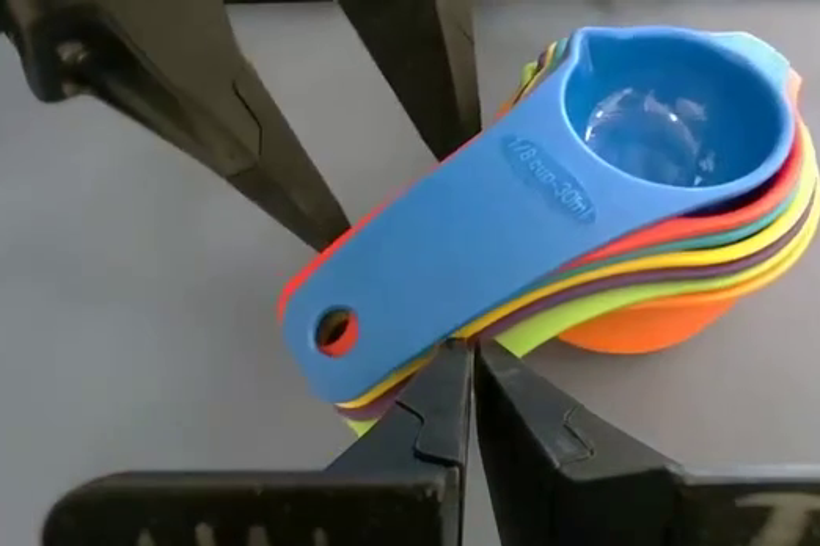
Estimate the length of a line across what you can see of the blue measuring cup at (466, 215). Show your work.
Real size ≈ 13.1 cm
Edge pixels: (281, 314), (775, 51)
Apparent size = √((775 - 281)² + (314 - 51)²) = 560 px
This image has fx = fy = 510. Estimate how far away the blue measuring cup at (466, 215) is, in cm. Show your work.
Depth = focal length · real size / apparent size = 510 · 13.1 / 560 = 11.9 cm
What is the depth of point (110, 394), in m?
0.164
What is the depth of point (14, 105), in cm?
22.8
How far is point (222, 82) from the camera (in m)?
0.096
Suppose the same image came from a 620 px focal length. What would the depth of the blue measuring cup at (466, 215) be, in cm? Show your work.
Depth = focal length · real size / apparent size = 620 · 13.1 / 560 = 14.5 cm
